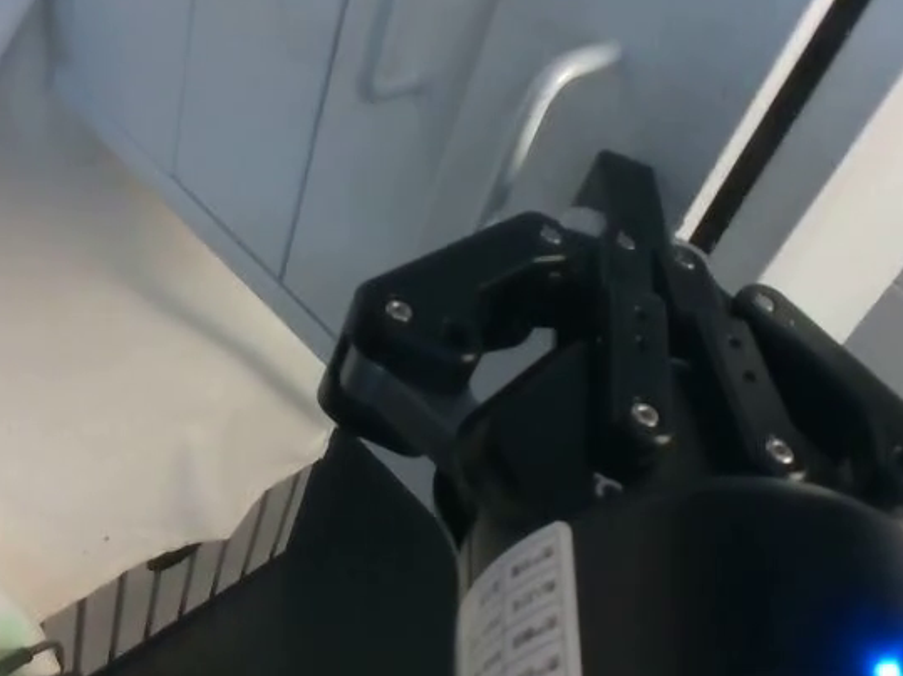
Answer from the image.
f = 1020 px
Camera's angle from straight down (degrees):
69
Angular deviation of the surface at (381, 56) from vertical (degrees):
3
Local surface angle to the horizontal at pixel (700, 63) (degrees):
86
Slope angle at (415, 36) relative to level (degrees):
72
